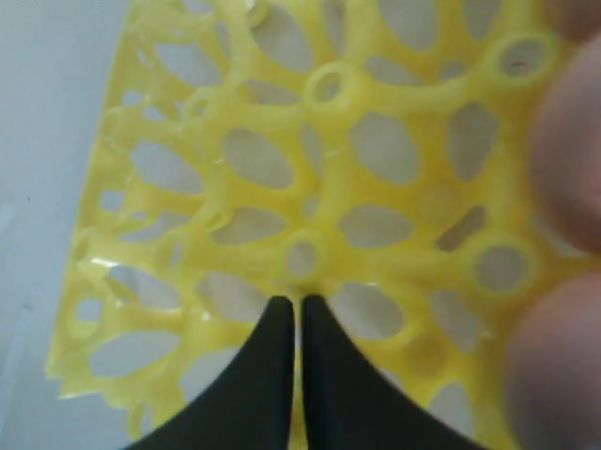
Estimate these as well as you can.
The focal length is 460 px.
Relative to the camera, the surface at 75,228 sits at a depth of 25.6 centimetres.
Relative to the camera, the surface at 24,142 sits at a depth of 32.1 centimetres.
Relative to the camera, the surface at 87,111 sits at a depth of 28.9 centimetres.
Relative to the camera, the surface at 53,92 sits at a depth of 31.8 centimetres.
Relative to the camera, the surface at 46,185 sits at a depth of 29.3 centimetres.
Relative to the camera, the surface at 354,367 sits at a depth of 8.4 centimetres.
